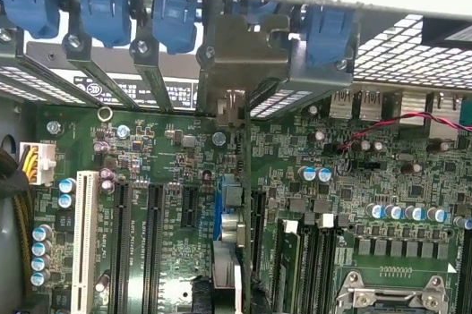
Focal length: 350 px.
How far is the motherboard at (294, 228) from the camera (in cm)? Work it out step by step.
Actual size ≈ 27.3 cm
Opposite edges: (35, 222), (465, 233)
Apparent size = √((465 - 35)² + (233 - 222)²) = 430 px
Depth = focal length · actual size / apparent size = 350 · 27.3 / 430 = 22.2 cm
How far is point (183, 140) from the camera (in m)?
0.216
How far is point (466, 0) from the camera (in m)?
0.068
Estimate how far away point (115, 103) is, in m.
0.200
